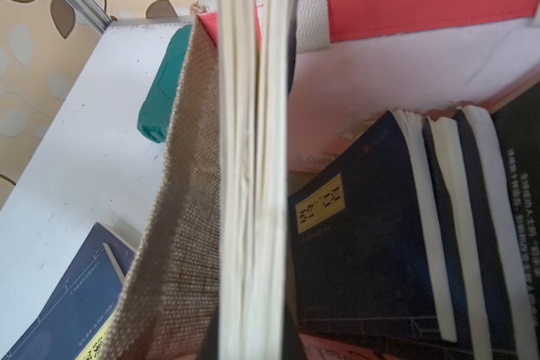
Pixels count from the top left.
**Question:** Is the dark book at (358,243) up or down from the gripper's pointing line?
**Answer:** down

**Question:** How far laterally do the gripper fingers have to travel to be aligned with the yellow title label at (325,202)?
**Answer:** 7.3 cm to the right

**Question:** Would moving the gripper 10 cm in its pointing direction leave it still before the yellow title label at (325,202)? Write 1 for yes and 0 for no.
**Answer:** 1

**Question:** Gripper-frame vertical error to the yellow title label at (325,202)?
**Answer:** 8.2 cm down

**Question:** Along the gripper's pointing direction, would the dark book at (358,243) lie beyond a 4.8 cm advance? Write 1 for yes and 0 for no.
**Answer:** 1

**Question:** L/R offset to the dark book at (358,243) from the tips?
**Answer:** 8.6 cm to the right

